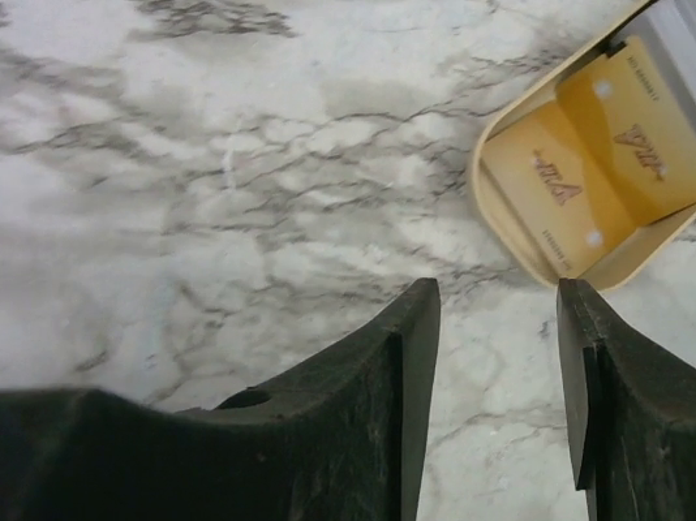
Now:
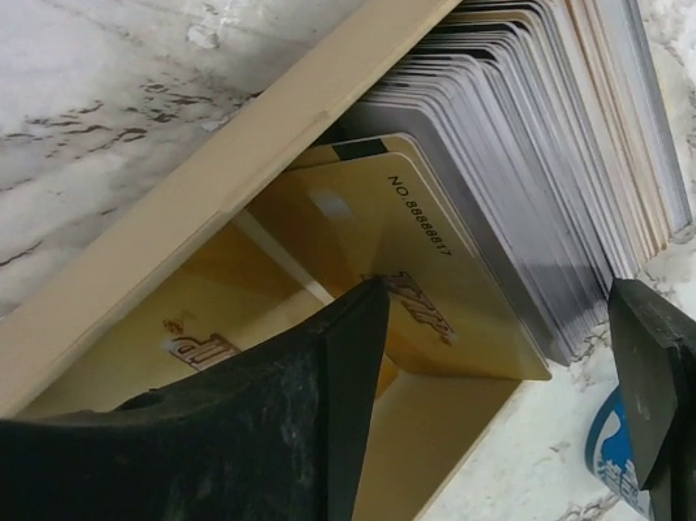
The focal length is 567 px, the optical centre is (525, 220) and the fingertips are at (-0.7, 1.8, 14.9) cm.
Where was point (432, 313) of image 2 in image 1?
[651, 154]
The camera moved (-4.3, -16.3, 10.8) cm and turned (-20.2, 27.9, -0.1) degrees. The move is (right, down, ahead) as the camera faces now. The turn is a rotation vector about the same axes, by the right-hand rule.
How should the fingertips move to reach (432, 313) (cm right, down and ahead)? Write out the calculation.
Same point in image 1: (651, 154)
Lens distortion: small
Corrected for the turn = (651, 154) rotated by (20.2, -27.9, 0.1) degrees = (365, -73)
Parallax in y = -73 - 313 = -386 px
Pixels from centre = -73 - 220 = -293 px
Depth = (focal length · move down - pixels from centre · move ahead) / parallax = (567 · (-16.3) - (-293) · 10.8) / (-386) = (-9242.1 - (-3164.4)) / (-386) = -6077.7 / (-386) = 15.7 cm
Right of the camera = (x - centre x) · depth / focal length = (432 - 525) · 15.7 / 567 = -2.6 cm
Down from the camera = (y - centre y) · depth / focal length = (313 - 220) · 15.7 / 567 = 2.6 cm
From the fingertips = (right, down, depth) - fingertips = (-2.6, 2.6, 15.7) - (-0.7, 1.8, 14.9) = (-1.9, 0.8, 0.8) cm
Would the fingertips close on that exact spot? maybe
